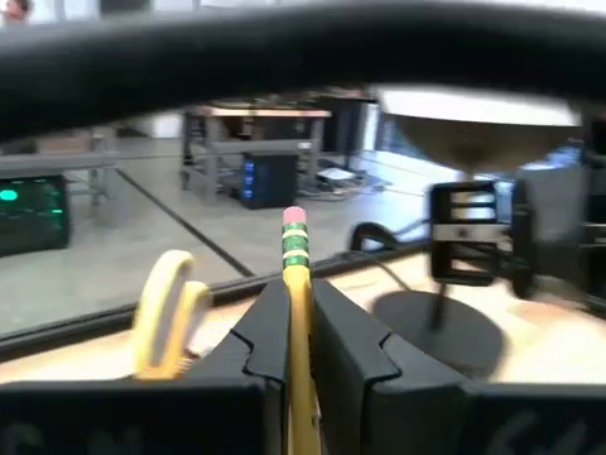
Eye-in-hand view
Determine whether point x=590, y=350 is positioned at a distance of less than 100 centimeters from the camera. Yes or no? Yes
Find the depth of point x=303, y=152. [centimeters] 375.8 centimeters
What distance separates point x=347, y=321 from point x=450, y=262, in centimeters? 17.9 centimeters
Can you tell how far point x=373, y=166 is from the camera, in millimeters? 5057 millimeters
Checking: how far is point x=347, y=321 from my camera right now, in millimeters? 81 millimeters
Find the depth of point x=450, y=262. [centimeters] 24.3 centimeters
